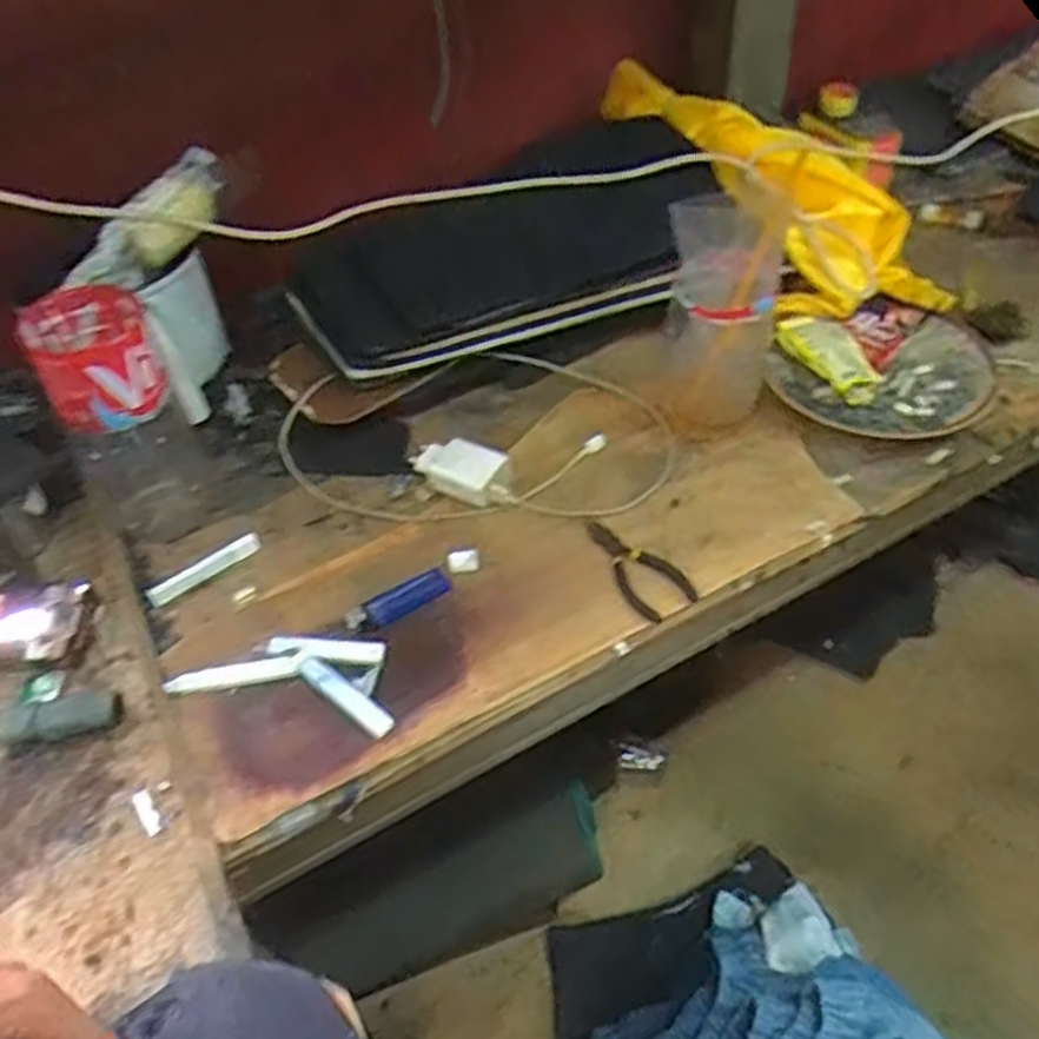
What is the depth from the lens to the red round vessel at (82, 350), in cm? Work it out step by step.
Edge pixels: (65, 288), (118, 432)
True size parallel to the image plane ≈ 11.4 cm
Apparent size = √((118 - 65)² + (432 - 288)²) = 153 px
Focal length ≈ 870 px
Distance from the camera = focal length × true size / apparent size = 870 × 11.4 / 153 = 64.8 cm
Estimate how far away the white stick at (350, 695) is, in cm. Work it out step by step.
Edge pixels: (301, 662), (389, 733)
True size parallel to the image plane ≈ 7.9 cm
Apparent size = √((389 - 301)² + (733 - 662)²) = 113 px
Distance from the camera = focal length × true size / apparent size = 870 × 7.9 / 113 = 60.8 cm
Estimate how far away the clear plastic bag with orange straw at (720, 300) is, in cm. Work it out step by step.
Edge pixels: (720, 194), (711, 432)
True size parallel to the image plane ≈ 20.4 cm
Apparent size = √((720 - 711)² + (432 - 194)²) = 238 px
Distance from the camera = focal length × true size / apparent size = 870 × 20.4 / 238 = 74.6 cm
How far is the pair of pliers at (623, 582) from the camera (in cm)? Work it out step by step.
Edge pixels: (587, 524), (697, 601)
True size parallel to the image plane ≈ 10.6 cm
Apparent size = √((697 - 587)² + (601 - 524)²) = 134 px
Distance from the camera = focal length × true size / apparent size = 870 × 10.6 / 134 = 68.8 cm
